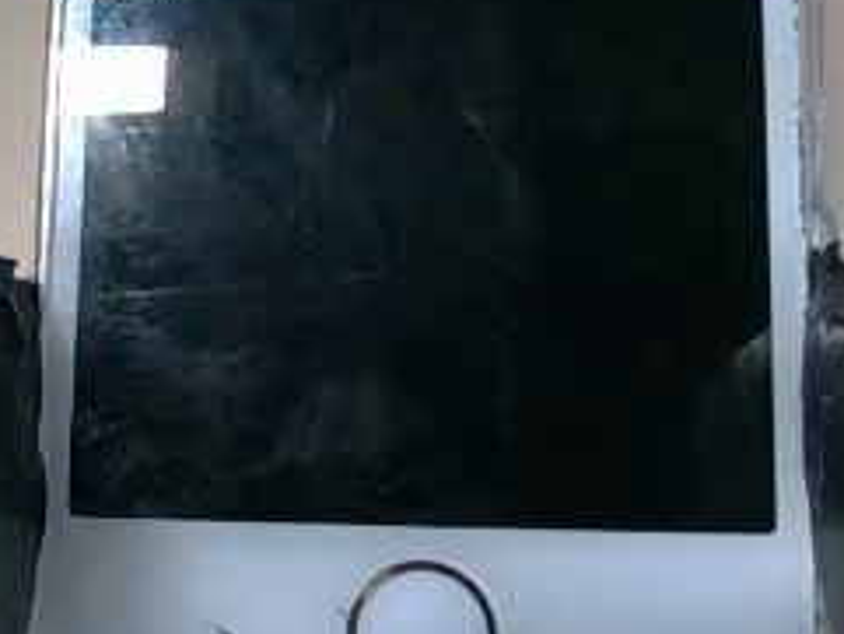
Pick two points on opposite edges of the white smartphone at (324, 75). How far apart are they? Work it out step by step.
Real span ≈ 5.6 cm
Edge pixels: (50, 75), (803, 75)
Span in pixels = 803 − 50 = 753 px
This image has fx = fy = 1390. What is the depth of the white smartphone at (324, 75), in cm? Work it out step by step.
Distance = focal length × real span / span in pixels = 1390 × 5.6 / 753 = 10.3 cm
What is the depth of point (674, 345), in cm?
9.8
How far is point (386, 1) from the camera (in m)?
0.103
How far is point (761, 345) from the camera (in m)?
0.098
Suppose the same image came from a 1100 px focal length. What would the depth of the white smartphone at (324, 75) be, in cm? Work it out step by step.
Distance = focal length × real span / span in pixels = 1100 × 5.6 / 753 = 8.2 cm
